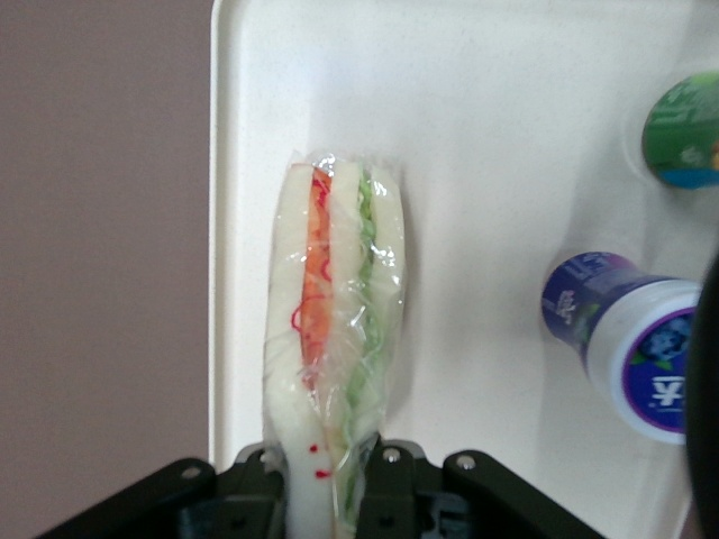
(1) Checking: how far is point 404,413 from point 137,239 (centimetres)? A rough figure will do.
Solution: 18 centimetres or so.
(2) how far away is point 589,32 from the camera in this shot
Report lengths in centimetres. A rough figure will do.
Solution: I'd say 19 centimetres.
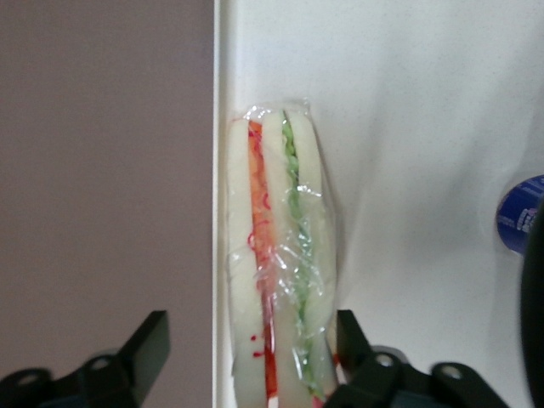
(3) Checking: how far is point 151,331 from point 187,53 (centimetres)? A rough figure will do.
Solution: 16 centimetres or so.
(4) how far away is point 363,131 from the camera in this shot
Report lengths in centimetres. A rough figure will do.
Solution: I'd say 19 centimetres.
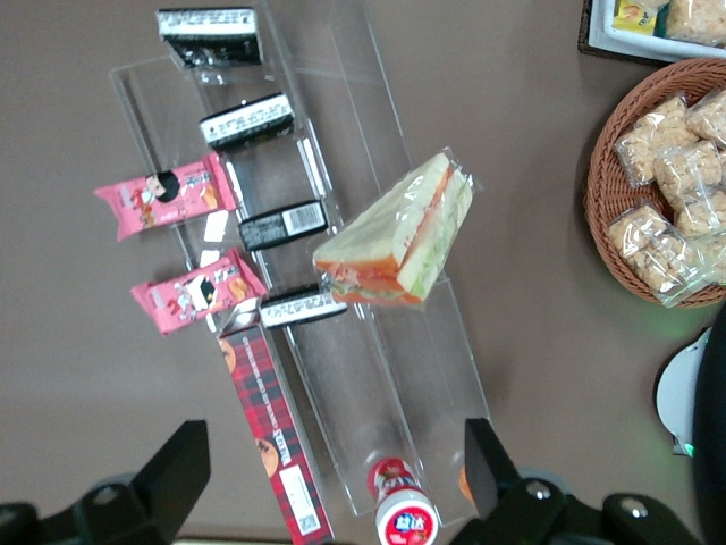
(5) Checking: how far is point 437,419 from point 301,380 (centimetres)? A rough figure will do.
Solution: 18 centimetres or so.
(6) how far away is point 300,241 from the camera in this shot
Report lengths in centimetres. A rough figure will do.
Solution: I'd say 51 centimetres.
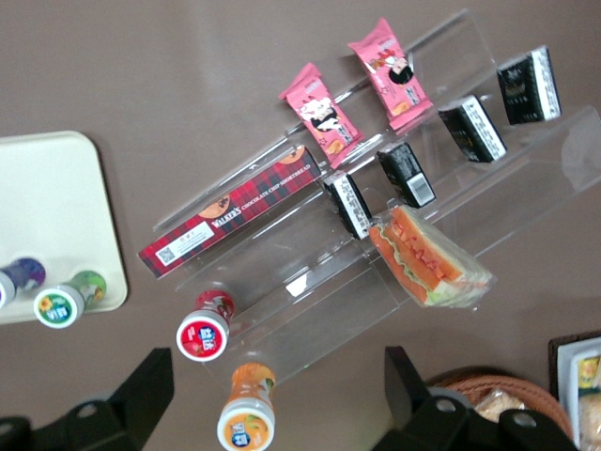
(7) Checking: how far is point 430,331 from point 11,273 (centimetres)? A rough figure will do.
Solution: 62 centimetres or so.
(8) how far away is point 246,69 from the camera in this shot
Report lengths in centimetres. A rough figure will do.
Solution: I'd say 50 centimetres.
